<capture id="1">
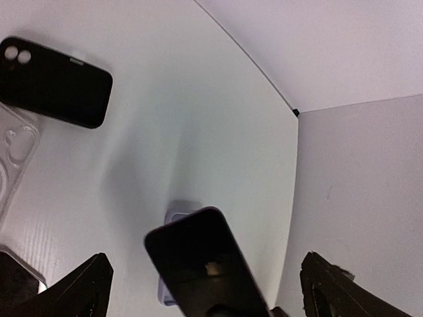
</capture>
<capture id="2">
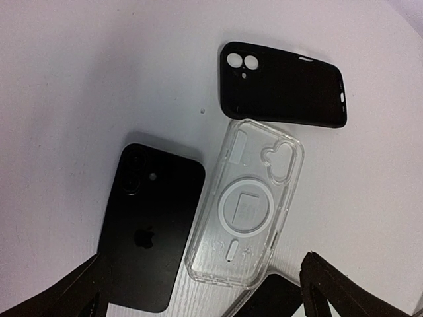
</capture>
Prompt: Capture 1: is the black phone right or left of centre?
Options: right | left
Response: left

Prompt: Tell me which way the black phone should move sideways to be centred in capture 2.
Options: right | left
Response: left

